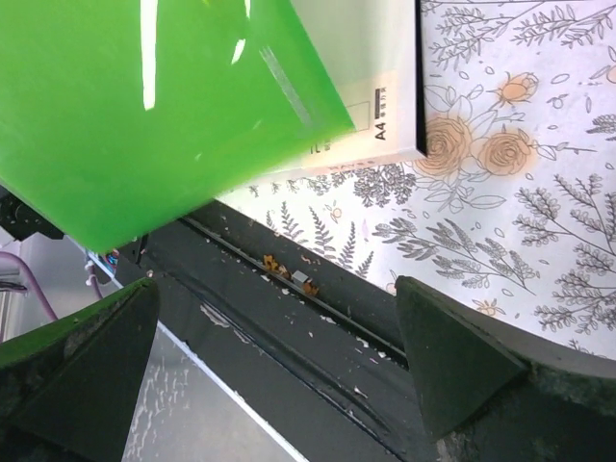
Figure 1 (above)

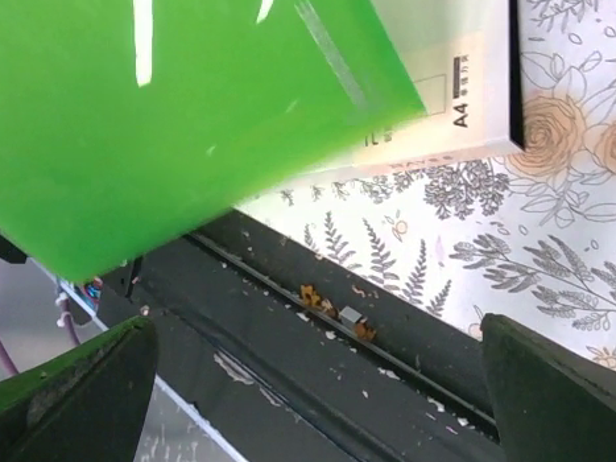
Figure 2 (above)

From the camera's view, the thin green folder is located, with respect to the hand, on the left.
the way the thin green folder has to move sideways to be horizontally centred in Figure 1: right.
